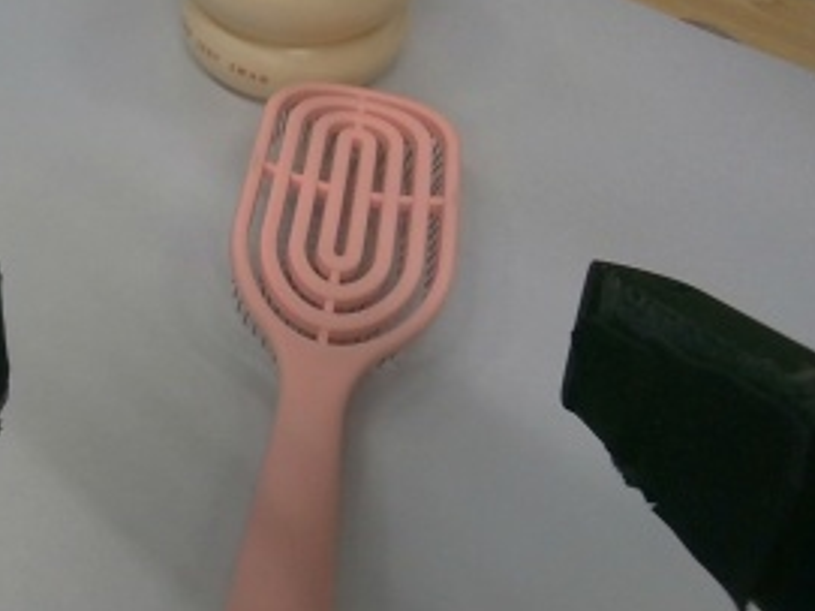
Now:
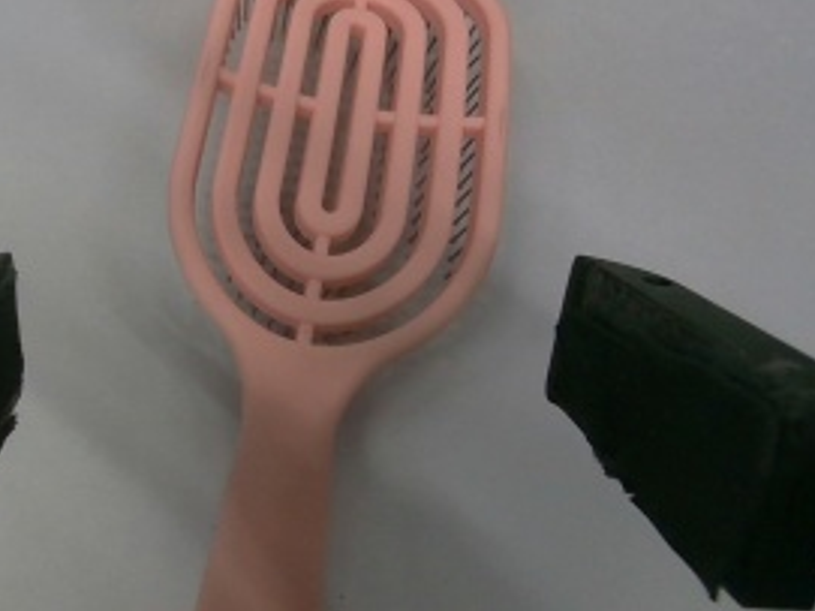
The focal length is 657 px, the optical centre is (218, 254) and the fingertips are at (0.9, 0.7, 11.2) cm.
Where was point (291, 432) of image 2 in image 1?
[310, 410]
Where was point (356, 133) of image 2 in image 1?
[357, 207]
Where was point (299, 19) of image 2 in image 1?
[317, 134]
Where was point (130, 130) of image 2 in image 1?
[193, 209]
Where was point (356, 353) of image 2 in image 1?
[358, 350]
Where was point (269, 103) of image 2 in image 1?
[297, 186]
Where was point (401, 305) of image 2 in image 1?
[390, 317]
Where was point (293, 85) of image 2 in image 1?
[314, 175]
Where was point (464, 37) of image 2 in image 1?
[430, 149]
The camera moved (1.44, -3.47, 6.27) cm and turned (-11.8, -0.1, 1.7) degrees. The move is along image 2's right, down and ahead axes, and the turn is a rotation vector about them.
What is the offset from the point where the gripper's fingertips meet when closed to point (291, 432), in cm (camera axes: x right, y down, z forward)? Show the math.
In image 1: (310, 410)
Lens distortion: small
Without the rotation = (310, 410) rotated by (11.8, 0.1, -1.7) degrees = (311, 269)
Disparity in y = 269 - 432 = -163 px
Pixels from centre = 269 - 254 = 15 px
Depth = (focal length * move down - pixels from centre * move ahead) / disparity = (657 * (-3.47) - 15 * 6.27) / (-163) = (-2279.79 - 94.05) / (-163) = -2373.84 / (-163) = 14.6 cm
Right of the camera = (x - centre x) * depth / focal length = (291 - 218) * 14.6 / 657 = 1.6 cm
Down from the camera = (y - centre y) * depth / focal length = (432 - 254) * 14.6 / 657 = 4.0 cm
From the fingertips = (right, down, depth) - fingertips = (1.6, 4.0, 14.6) - (0.9, 0.7, 11.2) = (0.7, 3.3, 3.4) cm
Between the fingers? no
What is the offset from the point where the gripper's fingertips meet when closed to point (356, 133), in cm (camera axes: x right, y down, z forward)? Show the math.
In image 1: (357, 207)
Lens distortion: small
Without the rotation = (357, 207) rotated by (11.8, 0.1, -1.7) degrees = (360, 63)
Disparity in y = 63 - 133 = -70 px
Pixels from centre = 63 - 254 = -191 px
Depth = (focal length * move down - pixels from centre * move ahead) / disparity = (657 * (-3.47) - (-191) * 6.27) / (-70) = (-2279.79 - (-1197.57)) / (-70) = -1082.22 / (-70) = 15.5 cm
Right of the camera = (x - centre x) * depth / focal length = (356 - 218) * 15.5 / 657 = 3.3 cm
Down from the camera = (y - centre y) * depth / focal length = (133 - 254) * 15.5 / 657 = -2.9 cm
From the fingertips = (right, down, depth) - fingertips = (3.3, -2.9, 15.5) - (0.9, 0.7, 11.2) = (2.4, -3.6, 4.3) cm
Between the fingers? no
